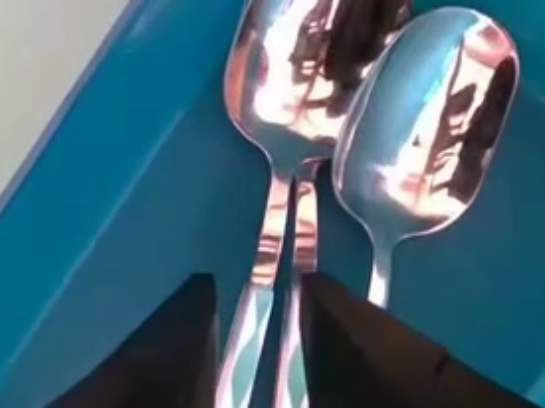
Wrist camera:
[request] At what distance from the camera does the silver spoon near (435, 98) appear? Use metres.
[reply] roughly 0.127 metres
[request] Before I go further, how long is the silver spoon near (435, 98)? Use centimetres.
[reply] roughly 5.6 centimetres
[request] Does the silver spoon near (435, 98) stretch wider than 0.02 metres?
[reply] yes
